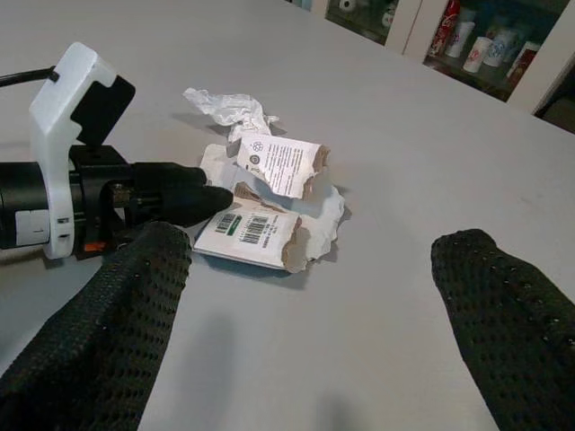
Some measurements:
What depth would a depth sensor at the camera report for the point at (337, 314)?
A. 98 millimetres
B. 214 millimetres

B

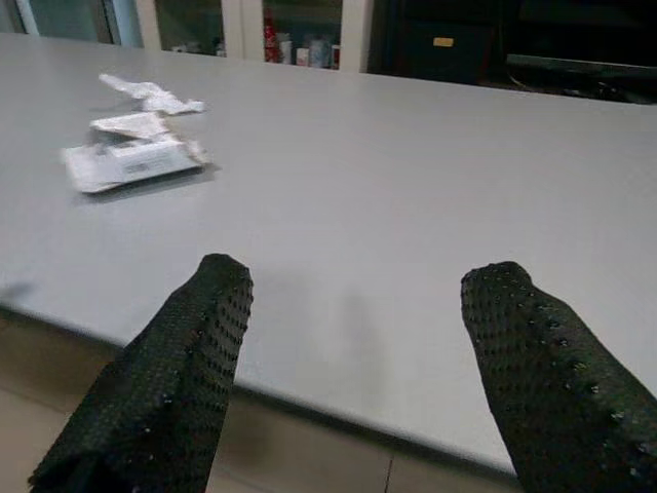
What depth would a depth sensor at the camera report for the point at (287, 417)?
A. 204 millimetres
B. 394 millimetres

A

